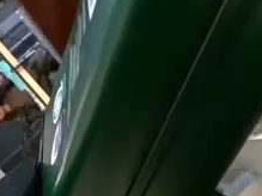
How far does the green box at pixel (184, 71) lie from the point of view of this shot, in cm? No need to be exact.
6 cm.
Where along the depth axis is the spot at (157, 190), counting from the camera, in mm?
74 mm.
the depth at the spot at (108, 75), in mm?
63 mm.
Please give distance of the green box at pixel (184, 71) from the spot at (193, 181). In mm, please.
22 mm.
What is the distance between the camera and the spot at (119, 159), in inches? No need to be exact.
3 in.
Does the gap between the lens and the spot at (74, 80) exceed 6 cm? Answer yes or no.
Yes.
